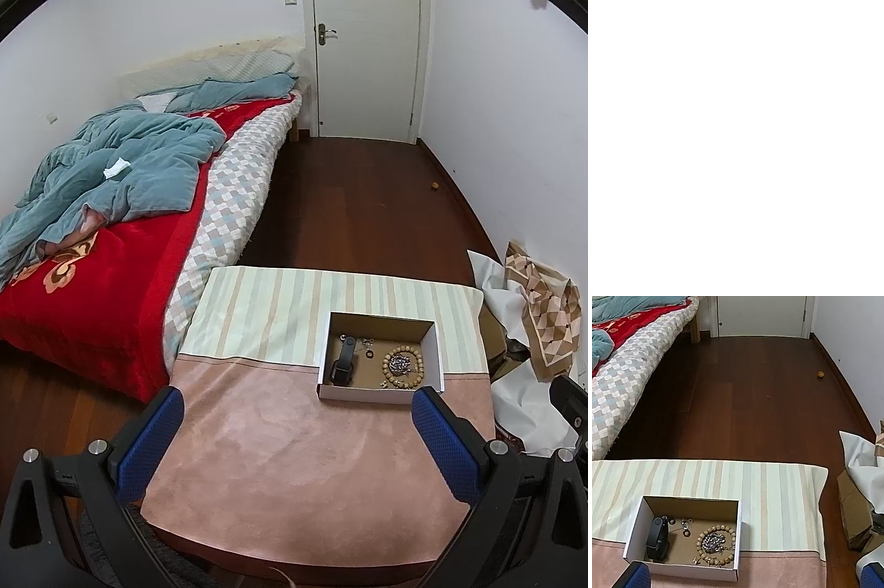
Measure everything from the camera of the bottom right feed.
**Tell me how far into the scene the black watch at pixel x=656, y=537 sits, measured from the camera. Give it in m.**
0.378

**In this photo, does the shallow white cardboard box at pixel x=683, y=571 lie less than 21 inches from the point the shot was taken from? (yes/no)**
yes

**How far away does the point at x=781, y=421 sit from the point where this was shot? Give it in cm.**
135.3

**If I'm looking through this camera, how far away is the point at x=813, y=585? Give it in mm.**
356

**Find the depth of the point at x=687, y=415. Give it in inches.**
55.5

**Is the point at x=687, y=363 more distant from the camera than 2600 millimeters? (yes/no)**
no

